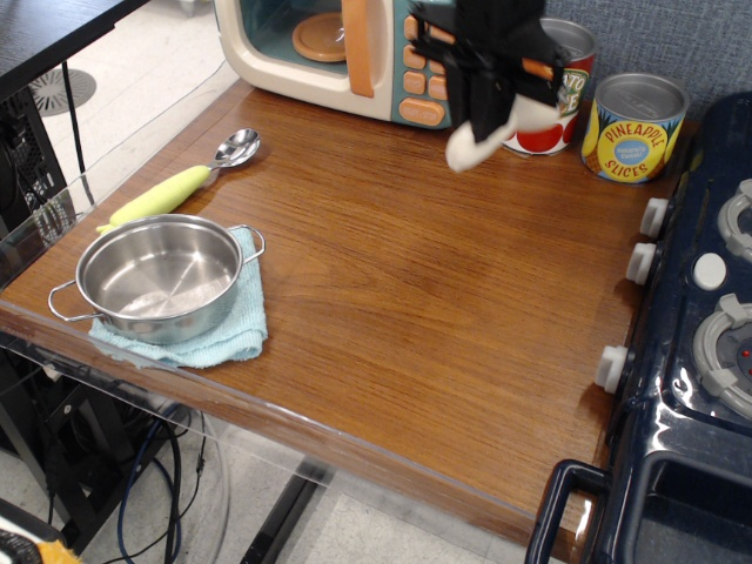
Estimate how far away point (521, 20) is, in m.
0.375
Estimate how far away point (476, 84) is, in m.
0.420
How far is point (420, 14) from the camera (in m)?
0.404
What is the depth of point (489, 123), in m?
0.406
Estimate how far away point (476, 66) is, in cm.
39.8
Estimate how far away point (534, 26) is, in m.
0.382
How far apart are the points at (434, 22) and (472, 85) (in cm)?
4.2
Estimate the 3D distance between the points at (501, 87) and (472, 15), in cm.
4.0
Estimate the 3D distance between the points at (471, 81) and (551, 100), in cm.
5.4
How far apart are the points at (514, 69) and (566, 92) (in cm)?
3.0
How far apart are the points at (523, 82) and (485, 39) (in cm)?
3.1
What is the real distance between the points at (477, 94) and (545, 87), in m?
0.055
